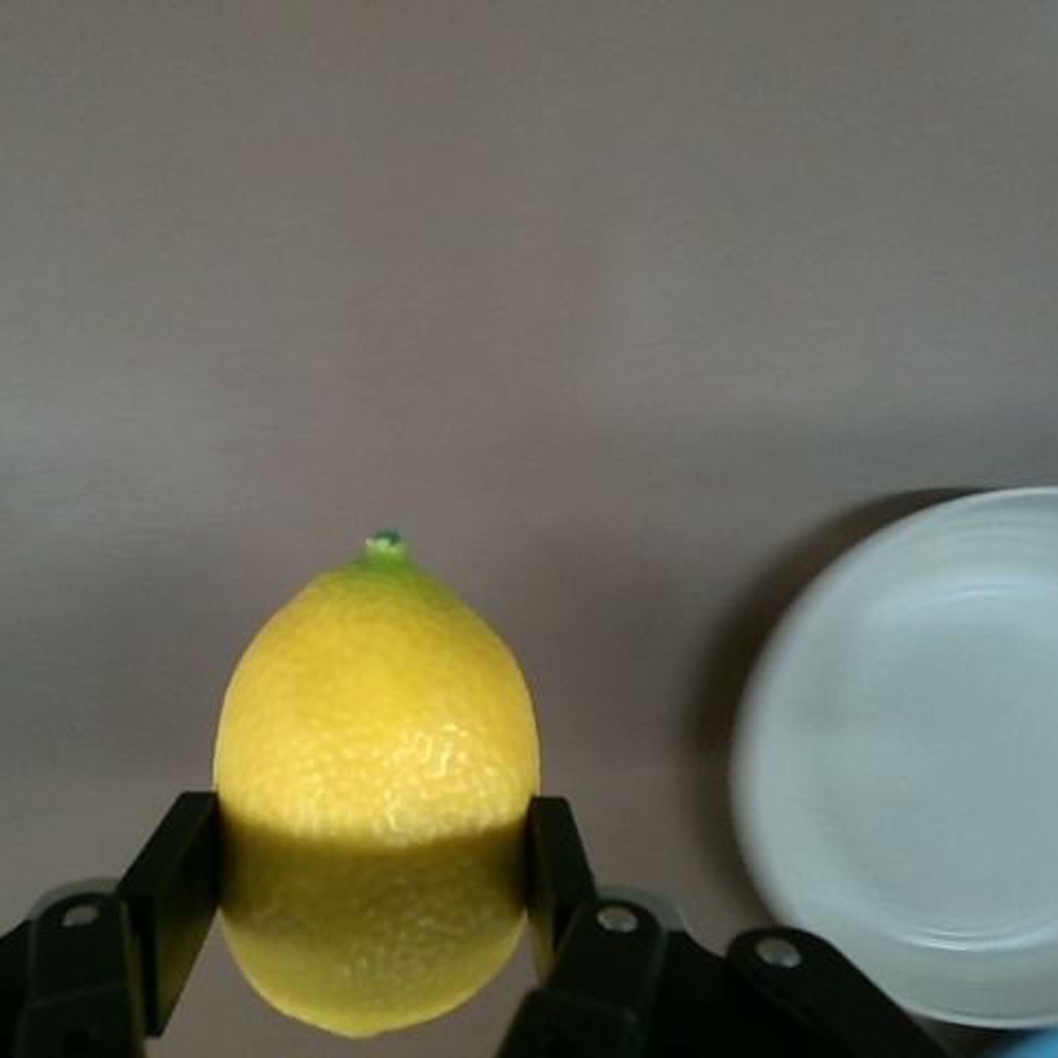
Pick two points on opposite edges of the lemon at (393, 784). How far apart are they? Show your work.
Actual size ~ 5.4 cm
Edge pixels: (217, 793), (536, 777)
Apparent size = sqrt((536 - 217)**2 + (793 - 777)**2) = 319 px
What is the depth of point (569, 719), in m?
0.324
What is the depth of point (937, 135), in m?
0.299
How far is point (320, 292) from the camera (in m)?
0.307
